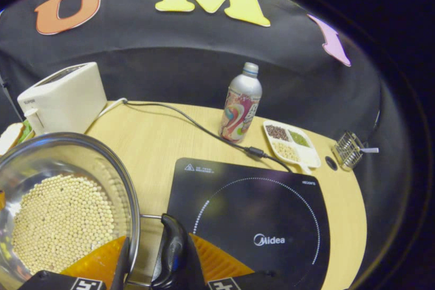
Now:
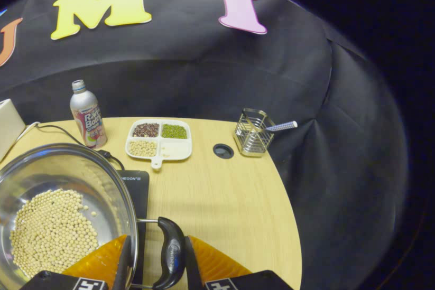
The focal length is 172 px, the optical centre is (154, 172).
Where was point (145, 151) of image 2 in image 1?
[289, 155]
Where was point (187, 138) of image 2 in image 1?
[311, 147]
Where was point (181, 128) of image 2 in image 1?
[300, 136]
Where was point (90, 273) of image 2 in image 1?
on the gripper
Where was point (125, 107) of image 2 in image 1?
hidden
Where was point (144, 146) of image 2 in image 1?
[286, 150]
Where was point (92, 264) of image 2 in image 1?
on the gripper
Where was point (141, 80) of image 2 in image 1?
hidden
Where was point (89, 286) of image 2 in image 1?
on the gripper
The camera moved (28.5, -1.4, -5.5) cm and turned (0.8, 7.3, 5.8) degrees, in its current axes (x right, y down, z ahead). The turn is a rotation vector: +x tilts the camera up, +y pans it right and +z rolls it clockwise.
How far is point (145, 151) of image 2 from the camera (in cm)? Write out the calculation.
Match in image 1: (289, 155)
Lens distortion: too large to triangulate
Estimated depth ≈ 39.4 cm
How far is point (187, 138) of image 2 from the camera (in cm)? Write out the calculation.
Match in image 1: (311, 147)
Lens distortion: too large to triangulate
Estimated depth ≈ 41.5 cm
